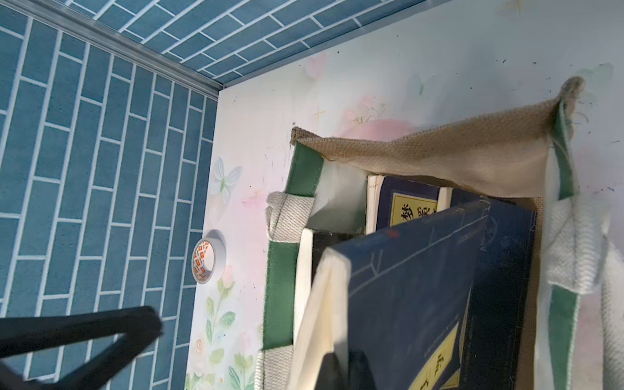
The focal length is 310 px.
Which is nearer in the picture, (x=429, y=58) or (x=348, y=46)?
(x=429, y=58)

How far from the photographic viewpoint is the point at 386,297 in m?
0.107

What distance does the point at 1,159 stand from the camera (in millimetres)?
532

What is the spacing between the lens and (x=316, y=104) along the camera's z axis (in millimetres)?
562

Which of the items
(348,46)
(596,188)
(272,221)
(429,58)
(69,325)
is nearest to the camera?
(69,325)

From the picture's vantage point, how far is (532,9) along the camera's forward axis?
354mm

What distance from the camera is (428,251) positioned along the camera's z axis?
5.19 inches

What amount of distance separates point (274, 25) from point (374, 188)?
43.6 centimetres

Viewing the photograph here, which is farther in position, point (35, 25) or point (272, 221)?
point (35, 25)

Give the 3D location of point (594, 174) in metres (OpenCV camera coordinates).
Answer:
(0.293, -0.020, 0.295)

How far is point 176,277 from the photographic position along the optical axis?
738 millimetres

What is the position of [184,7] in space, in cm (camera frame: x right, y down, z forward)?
(-22.0, -30.6, 54.8)

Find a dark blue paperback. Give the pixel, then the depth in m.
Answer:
(408, 285), 0.120 m

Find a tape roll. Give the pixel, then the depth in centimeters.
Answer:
[207,261], 67.4 centimeters

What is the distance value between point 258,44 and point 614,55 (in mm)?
564

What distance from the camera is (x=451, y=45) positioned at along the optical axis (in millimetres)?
413

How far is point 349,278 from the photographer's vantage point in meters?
0.088

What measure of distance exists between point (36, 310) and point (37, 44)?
0.426 metres

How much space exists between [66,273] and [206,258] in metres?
0.233

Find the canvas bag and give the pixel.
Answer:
(417,152)
